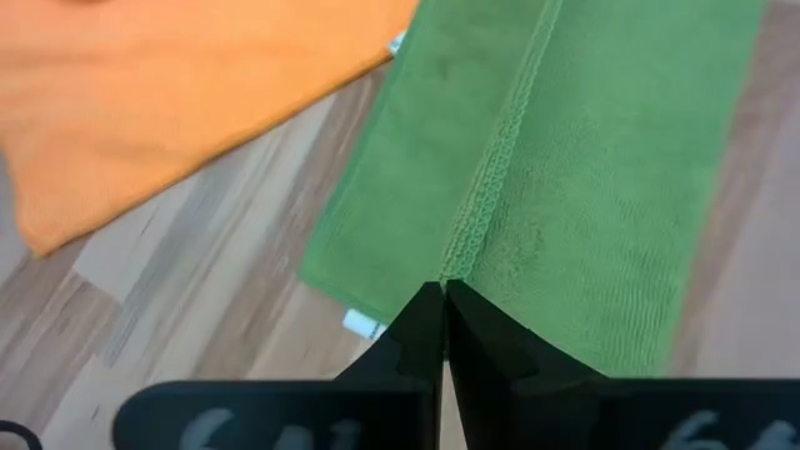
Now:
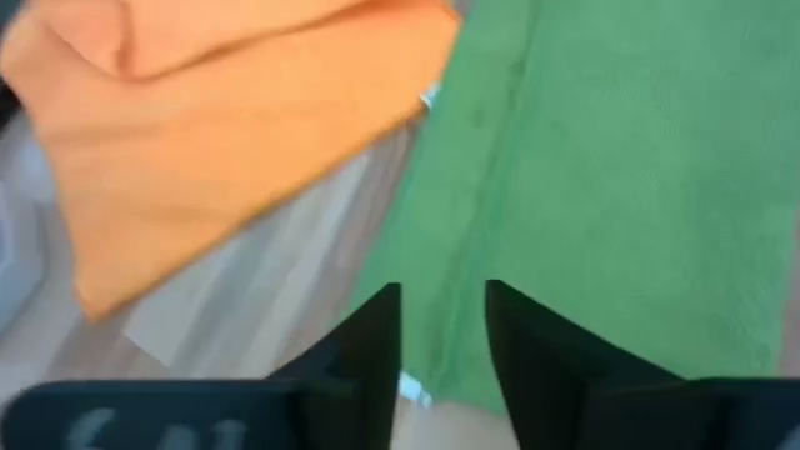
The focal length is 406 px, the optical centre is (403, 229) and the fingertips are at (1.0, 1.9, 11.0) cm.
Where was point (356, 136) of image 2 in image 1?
[322, 80]
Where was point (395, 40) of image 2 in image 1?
out of view
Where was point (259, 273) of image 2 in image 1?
[216, 213]
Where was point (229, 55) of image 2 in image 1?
out of view
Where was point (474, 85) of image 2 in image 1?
[441, 35]
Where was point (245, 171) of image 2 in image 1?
[202, 110]
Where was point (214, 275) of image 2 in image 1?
[170, 213]
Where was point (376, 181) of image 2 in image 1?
[337, 129]
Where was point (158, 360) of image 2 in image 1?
[111, 297]
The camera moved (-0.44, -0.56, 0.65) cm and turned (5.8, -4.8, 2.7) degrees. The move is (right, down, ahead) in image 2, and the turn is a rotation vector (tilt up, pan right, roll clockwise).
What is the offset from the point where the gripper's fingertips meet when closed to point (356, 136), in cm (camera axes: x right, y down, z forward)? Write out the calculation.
Same point in image 1: (322, 80)
Lens distortion: small
With the camera's turn undone = (322, 80) rotated by (-5.8, 4.8, -2.7) degrees = (353, 130)
Parallax in y = 130 - 136 = -6 px, too small to triangulate
Depth by eye ≈ 23.6 cm
Right of the camera = (x - centre x) × depth / focal length = (356 - 403) × 23.6 / 406 = -2.7 cm
Down from the camera = (y - centre y) × depth / focal length = (136 - 229) × 23.6 / 406 = -5.4 cm
Offset = (right, down, depth) - fingertips = (-2.7, -5.4, 23.6) - (1.0, 1.9, 11.0) = (-3.7, -7.3, 12.6) cm
Between the fingers? no
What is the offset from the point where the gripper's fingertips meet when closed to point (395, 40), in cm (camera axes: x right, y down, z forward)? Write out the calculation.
Same point in image 1: out of view, so can't triangulate
Depth by eye ≈ 24.9 cm
Right of the camera = (x - centre x) × depth / focal length = (395 - 403) × 24.9 / 406 = -0.5 cm
Down from the camera = (y - centre y) × depth / focal length = (40 - 229) × 24.9 / 406 = -11.6 cm
Offset = (right, down, depth) - fingertips = (-0.5, -11.6, 24.9) - (1.0, 1.9, 11.0) = (-1.5, -13.5, 13.9) cm
Between the fingers? no
